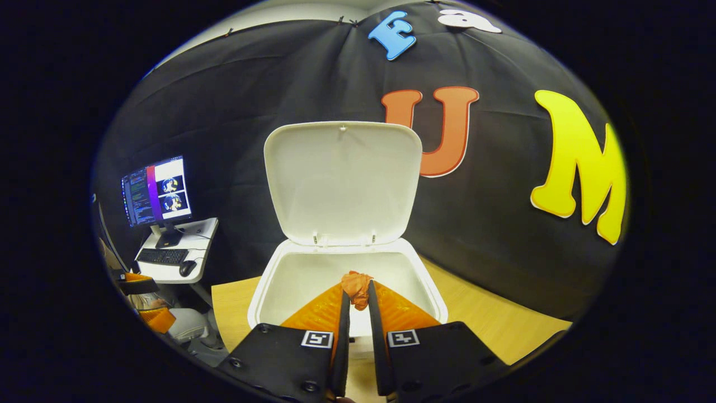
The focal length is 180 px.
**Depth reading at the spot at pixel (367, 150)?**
Estimated at 21 centimetres.

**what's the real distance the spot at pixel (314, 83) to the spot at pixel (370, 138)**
73 centimetres or so.

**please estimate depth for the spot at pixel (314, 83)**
About 62 centimetres.

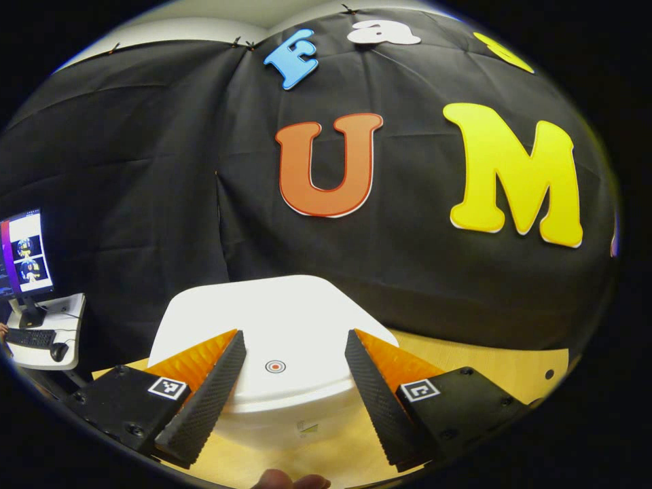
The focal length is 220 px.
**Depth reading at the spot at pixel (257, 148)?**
Estimated at 60 centimetres.

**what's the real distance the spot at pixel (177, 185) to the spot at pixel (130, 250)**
32 centimetres or so.

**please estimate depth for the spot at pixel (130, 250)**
About 53 centimetres.

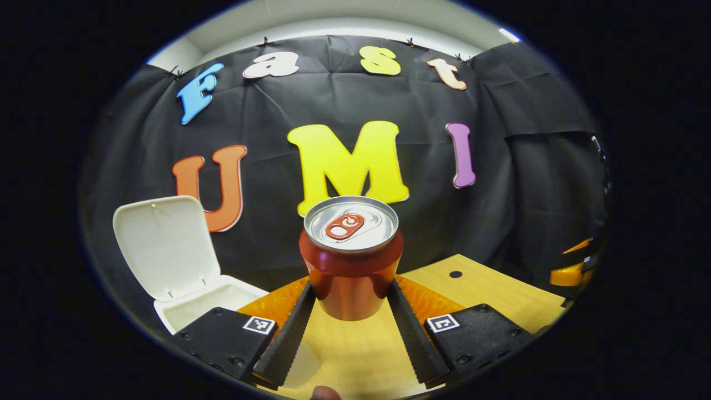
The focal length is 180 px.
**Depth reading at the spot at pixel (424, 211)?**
Estimated at 56 centimetres.

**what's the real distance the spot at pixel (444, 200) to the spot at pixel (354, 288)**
59 centimetres or so.

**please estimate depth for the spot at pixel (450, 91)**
About 54 centimetres.

